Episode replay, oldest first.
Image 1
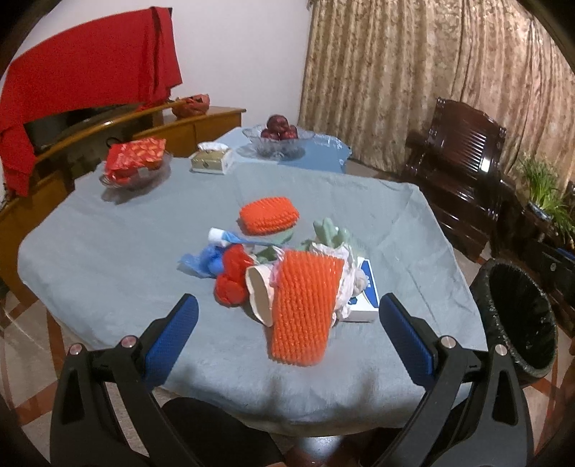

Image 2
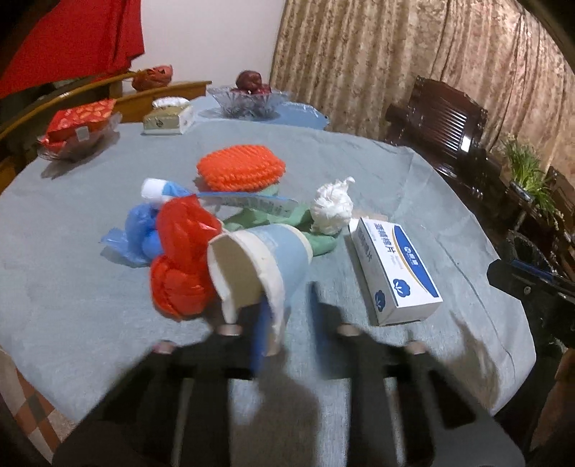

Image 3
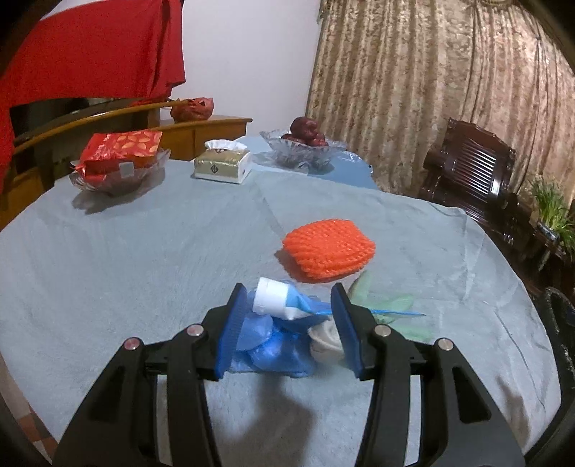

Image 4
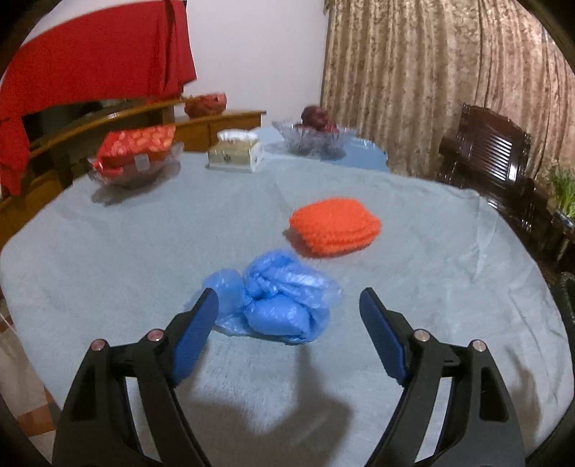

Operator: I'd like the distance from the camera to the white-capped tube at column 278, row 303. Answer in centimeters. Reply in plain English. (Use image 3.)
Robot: 14.8 cm or so.
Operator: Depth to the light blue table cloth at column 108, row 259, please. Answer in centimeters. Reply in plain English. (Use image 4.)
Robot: Maybe 23.1 cm.
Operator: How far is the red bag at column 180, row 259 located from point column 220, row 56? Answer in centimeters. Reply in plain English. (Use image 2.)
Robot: Looks like 217.1 cm.
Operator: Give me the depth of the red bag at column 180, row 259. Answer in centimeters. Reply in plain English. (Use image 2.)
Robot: Roughly 11.6 cm from the viewpoint.
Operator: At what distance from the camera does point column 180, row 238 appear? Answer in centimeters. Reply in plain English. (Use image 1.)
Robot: About 40.6 cm.
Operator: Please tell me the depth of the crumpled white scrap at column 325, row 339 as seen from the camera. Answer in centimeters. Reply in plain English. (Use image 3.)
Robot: 13.3 cm.
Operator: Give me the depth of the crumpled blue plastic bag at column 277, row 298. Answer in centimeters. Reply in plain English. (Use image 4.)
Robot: Around 17.3 cm.
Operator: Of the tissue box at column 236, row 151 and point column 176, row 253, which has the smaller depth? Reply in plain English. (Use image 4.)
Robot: Point column 176, row 253 is in front.
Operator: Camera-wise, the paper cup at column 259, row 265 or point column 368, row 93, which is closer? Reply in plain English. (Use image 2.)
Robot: I'd say the paper cup at column 259, row 265.
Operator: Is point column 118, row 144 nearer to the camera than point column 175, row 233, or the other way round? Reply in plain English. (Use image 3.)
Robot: Point column 175, row 233 is nearer.
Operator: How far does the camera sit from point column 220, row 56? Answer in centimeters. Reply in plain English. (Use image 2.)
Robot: I'd say 142.8 cm.
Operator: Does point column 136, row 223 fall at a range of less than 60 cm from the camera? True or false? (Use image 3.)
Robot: true
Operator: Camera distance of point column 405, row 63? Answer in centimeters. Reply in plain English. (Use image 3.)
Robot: Roughly 144.9 cm from the viewpoint.
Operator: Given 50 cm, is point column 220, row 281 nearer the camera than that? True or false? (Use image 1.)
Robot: true
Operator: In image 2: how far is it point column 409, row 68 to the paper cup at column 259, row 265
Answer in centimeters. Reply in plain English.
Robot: Roughly 226.8 cm.
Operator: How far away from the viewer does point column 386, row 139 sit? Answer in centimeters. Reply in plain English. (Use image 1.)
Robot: Roughly 201.5 cm.
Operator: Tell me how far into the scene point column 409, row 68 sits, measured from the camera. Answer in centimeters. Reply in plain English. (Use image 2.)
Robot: Around 134.8 cm.
